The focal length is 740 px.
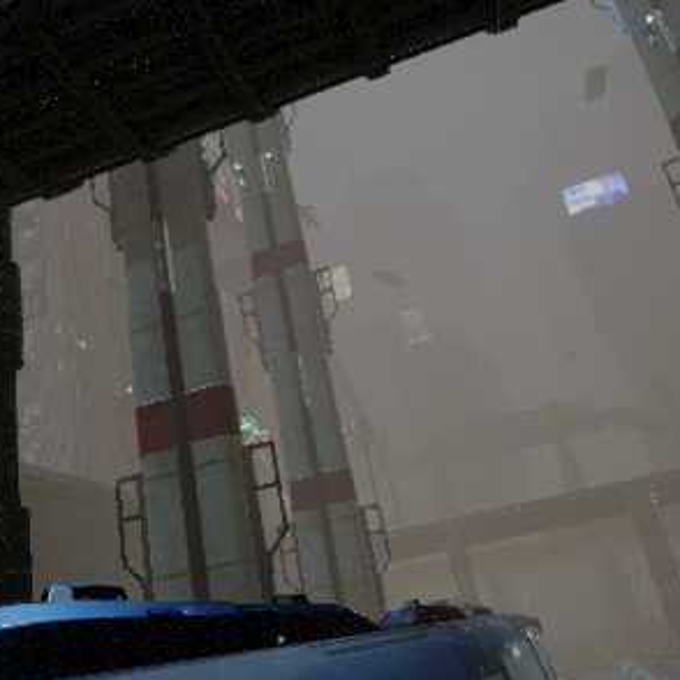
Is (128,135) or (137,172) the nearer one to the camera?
(128,135)

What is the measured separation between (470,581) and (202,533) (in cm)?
4537

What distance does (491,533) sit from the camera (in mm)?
56300

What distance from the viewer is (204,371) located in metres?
15.5

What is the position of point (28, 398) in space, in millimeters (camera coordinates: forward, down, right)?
(52479, 4386, -23056)

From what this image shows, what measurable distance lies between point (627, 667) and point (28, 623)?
66.3 meters

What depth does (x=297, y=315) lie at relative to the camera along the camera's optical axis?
27253 mm

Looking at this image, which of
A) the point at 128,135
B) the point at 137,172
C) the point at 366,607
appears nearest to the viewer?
the point at 128,135

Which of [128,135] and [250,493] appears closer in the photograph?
[128,135]

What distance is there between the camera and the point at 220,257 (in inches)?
2613

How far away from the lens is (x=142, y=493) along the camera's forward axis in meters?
15.3

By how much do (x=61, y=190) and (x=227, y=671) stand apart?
30.8 feet

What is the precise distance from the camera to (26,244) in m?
57.3

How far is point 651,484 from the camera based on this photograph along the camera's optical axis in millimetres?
54382

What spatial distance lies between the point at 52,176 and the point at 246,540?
8.54 metres

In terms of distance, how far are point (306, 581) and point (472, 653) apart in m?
17.0

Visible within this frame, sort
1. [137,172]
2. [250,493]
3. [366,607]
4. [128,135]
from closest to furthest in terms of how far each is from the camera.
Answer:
[128,135], [250,493], [137,172], [366,607]

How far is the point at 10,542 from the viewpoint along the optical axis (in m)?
7.34

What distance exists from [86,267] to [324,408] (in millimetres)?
43466

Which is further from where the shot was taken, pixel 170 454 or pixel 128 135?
pixel 170 454

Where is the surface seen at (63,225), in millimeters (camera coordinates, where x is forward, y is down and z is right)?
(57844, -9124, -22440)

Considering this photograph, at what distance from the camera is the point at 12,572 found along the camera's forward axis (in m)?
7.23

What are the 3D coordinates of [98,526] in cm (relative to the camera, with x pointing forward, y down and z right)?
(3271, 851, -1114)
